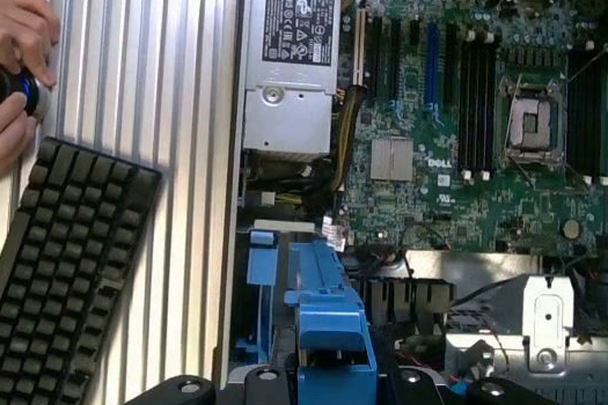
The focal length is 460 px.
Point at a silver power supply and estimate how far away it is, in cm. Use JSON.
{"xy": [291, 54], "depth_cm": 33.0}
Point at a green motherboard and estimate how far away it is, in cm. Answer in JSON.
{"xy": [467, 101], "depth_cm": 49.1}
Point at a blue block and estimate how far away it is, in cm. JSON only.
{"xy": [328, 343], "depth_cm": 11.0}
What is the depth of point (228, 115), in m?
0.490
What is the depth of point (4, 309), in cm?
43.0
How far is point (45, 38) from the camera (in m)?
0.460
